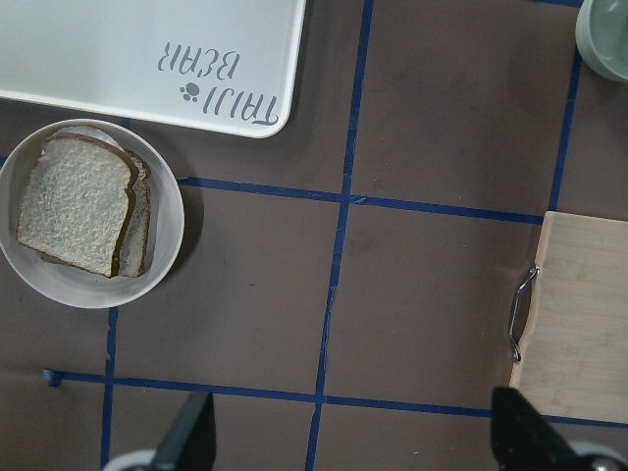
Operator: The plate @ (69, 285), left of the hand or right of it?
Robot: Left
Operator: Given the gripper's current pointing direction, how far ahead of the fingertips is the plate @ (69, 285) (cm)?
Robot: 34.2cm
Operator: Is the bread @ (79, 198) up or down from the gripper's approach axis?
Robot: Up
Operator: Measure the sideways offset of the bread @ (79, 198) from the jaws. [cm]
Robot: Left: 25.0cm
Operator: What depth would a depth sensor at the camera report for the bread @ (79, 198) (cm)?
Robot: 45.5cm
